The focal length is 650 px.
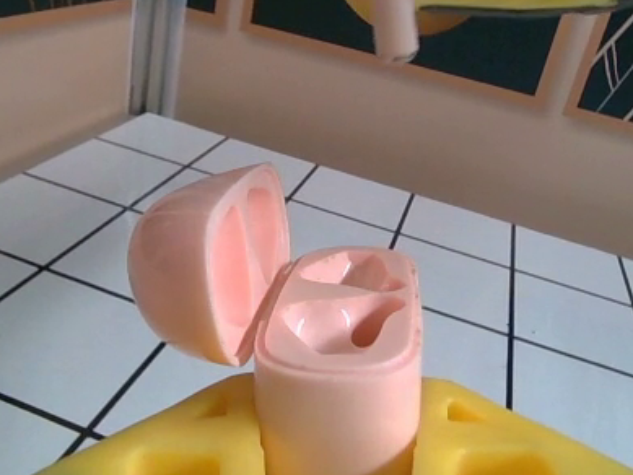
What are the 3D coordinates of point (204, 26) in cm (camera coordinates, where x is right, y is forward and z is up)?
(-12.5, 69.8, 23.4)

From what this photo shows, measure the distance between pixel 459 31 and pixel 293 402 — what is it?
0.615 meters

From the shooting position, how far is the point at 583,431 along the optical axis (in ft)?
1.255

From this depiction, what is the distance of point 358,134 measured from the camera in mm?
696

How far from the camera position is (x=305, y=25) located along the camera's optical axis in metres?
0.666

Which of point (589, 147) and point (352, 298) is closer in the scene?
point (352, 298)

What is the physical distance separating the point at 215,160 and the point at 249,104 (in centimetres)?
13.3

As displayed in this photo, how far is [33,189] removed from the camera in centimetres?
49.9

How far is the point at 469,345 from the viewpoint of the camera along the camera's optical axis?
1.427ft

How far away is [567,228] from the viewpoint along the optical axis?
67.3 cm

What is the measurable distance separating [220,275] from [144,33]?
2.227 ft

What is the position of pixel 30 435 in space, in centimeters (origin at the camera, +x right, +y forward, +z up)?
(-13.2, 30.5, -9.1)

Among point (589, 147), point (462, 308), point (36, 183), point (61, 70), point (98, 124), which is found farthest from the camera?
point (98, 124)

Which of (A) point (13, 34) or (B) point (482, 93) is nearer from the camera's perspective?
(A) point (13, 34)

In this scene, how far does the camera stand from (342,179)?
0.633m

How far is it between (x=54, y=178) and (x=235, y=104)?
25.9 cm

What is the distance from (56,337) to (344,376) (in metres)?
0.332

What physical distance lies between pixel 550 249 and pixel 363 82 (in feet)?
0.836

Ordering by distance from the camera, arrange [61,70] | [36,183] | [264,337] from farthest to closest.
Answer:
[61,70] > [36,183] > [264,337]

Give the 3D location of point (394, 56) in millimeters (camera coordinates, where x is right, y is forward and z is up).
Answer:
(11, 87, 25)

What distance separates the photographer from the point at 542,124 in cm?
63.8

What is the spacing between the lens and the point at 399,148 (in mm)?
689

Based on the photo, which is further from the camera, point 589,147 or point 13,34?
point 589,147
